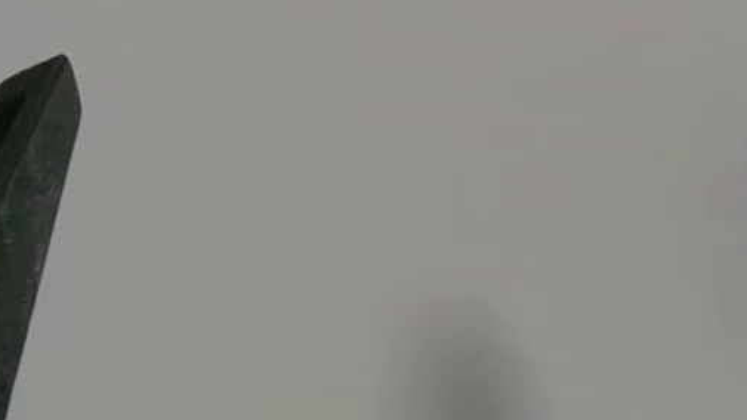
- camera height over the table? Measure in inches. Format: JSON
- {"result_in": 6.9}
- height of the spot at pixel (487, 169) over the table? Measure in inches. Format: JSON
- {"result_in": 0.0}
